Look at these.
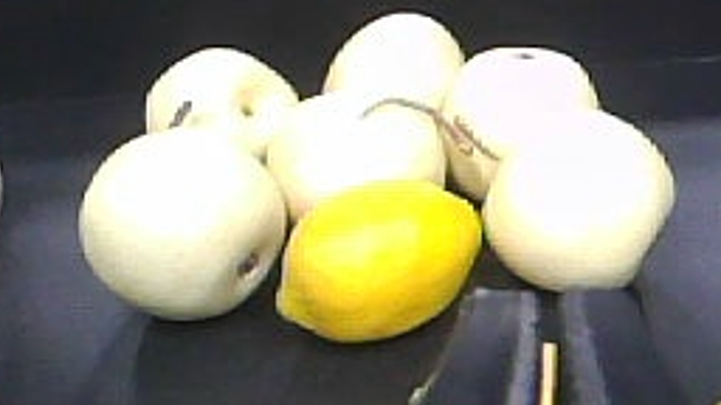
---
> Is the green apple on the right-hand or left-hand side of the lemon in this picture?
left
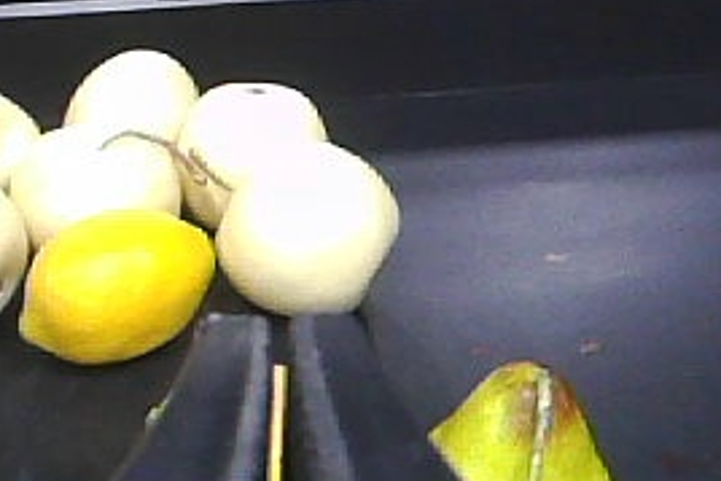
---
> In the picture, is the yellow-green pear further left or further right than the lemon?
right
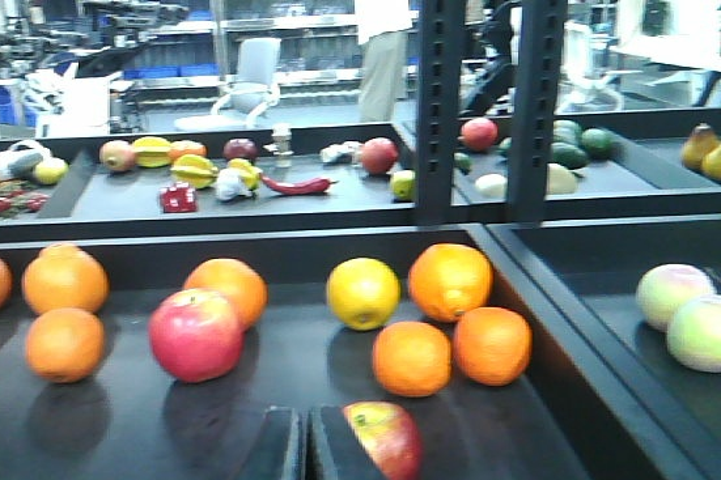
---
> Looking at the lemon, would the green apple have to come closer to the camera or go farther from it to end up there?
closer
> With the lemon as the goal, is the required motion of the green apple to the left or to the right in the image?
right
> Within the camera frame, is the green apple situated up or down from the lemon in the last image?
up
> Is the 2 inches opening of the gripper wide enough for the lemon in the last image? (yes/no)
no
